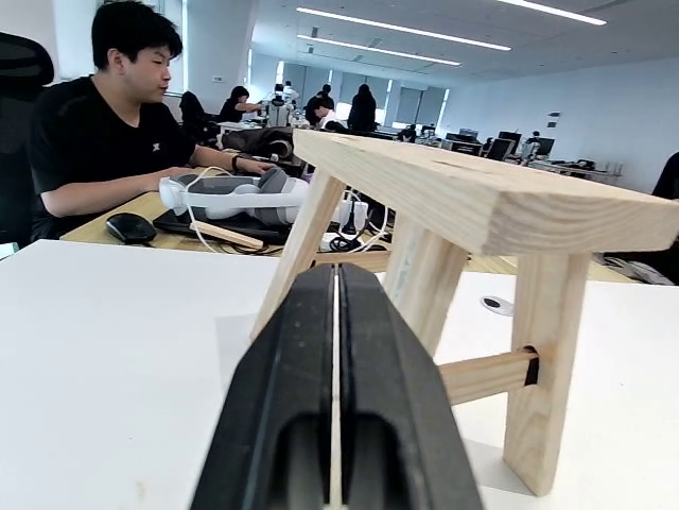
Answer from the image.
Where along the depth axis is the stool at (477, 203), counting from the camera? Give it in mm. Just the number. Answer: 110
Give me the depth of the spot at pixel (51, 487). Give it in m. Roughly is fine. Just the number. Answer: 0.20
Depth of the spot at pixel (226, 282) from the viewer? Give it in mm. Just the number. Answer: 470
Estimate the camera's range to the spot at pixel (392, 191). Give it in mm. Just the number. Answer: 149
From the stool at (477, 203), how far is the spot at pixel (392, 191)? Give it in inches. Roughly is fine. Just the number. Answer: 2
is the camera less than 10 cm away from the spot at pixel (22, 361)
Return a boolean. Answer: false
